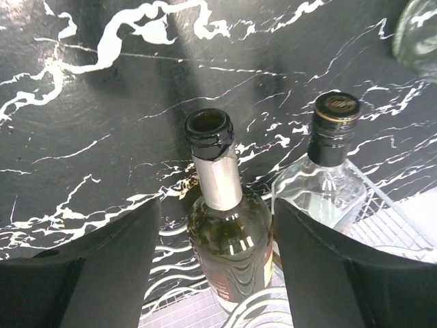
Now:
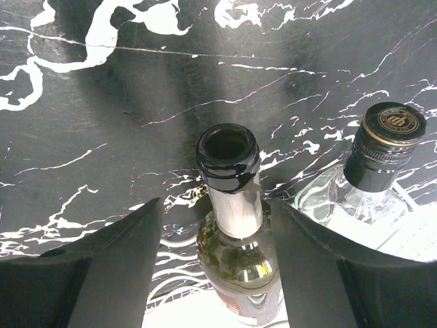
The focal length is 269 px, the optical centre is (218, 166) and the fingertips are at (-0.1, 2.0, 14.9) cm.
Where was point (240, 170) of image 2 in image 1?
[219, 138]
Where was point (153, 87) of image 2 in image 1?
[148, 86]
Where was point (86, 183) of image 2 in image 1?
[90, 172]
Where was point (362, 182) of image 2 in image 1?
[321, 158]
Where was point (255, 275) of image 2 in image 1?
[239, 247]
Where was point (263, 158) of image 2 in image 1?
[242, 151]
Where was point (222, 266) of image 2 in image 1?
[211, 244]
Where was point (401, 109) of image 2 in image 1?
[342, 96]
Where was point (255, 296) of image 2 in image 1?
[240, 268]
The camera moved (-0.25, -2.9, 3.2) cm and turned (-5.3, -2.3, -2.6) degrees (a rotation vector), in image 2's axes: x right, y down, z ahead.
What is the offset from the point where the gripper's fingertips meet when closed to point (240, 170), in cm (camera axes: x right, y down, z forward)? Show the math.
In image 1: (219, 138)
Lens distortion: small
Without the rotation = (219, 138) rotated by (5.3, 2.3, 2.6) degrees = (232, 113)
Shift in y = 113 - 170 = -57 px
Pixels from centre = 113 - 166 = -53 px
Depth = (focal length * move down - pixels from centre * move ahead) / shift = (269 * (-2.9) - (-53) * 3.2) / (-57) = (-780.1 - (-169.6)) / (-57) = -610.5 / (-57) = 10.7 cm
Right of the camera = (x - centre x) * depth / focal length = (240 - 218) * 10.7 / 269 = 0.9 cm
Down from the camera = (y - centre y) * depth / focal length = (170 - 166) * 10.7 / 269 = 0.2 cm
From the fingertips = (right, down, depth) - fingertips = (0.9, 0.2, 10.7) - (-0.1, 2.0, 14.9) = (1.0, -1.8, -4.2) cm
If I closed now, would that point be between the fingertips? no
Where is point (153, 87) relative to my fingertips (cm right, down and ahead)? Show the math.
In image 1: (148, 86)
Lens distortion: small
Without the rotation = (148, 86) rotated by (5.3, 2.3, 2.6) degrees = (162, 56)
Shift in y = 56 - 87 = -31 px
Pixels from centre = 56 - 166 = -110 px
Depth = (focal length * move down - pixels from centre * move ahead) / shift = (269 * (-2.9) - (-110) * 3.2) / (-31) = (-780.1 - (-352)) / (-31) = -428.1 / (-31) = 13.8 cm
Right of the camera = (x - centre x) * depth / focal length = (153 - 218) * 13.8 / 269 = -3.3 cm
Down from the camera = (y - centre y) * depth / focal length = (87 - 166) * 13.8 / 269 = -4.1 cm
From the fingertips = (right, down, depth) - fingertips = (-3.3, -4.1, 13.8) - (-0.1, 2.0, 14.9) = (-3.2, -6.1, -1.1) cm
If I closed now, would that point be between the fingertips? no
